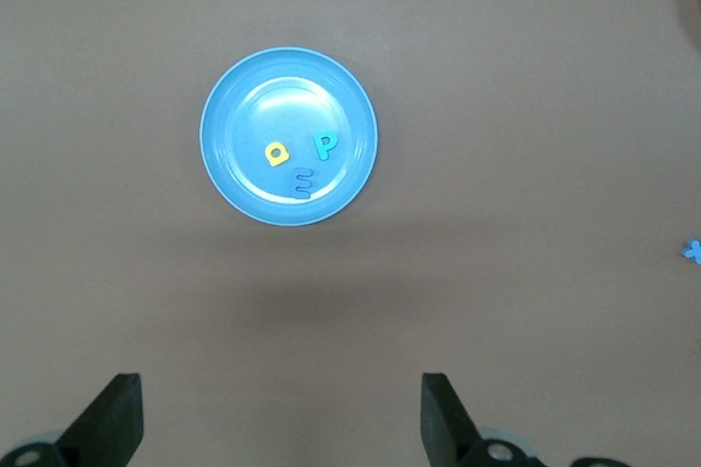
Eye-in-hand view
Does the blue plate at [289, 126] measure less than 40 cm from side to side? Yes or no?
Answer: Yes.
